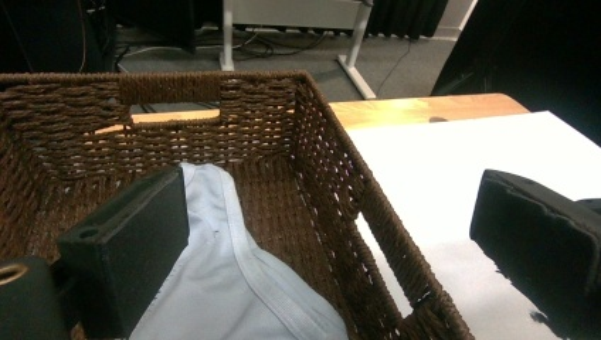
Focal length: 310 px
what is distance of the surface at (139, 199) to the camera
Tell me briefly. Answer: Looks like 7.1 centimeters.
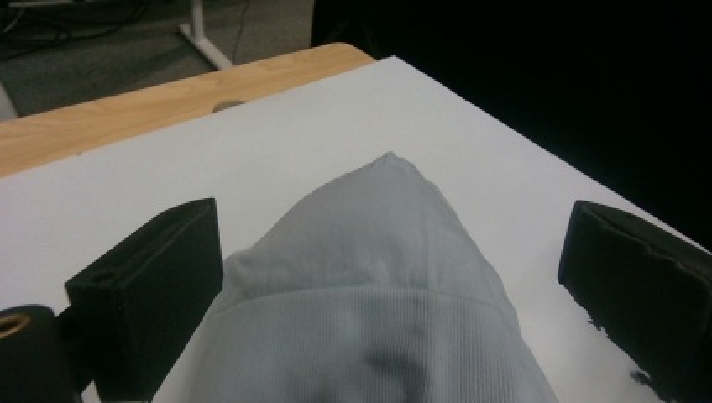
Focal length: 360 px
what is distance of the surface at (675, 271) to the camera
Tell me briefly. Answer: Looks like 6.3 centimeters.
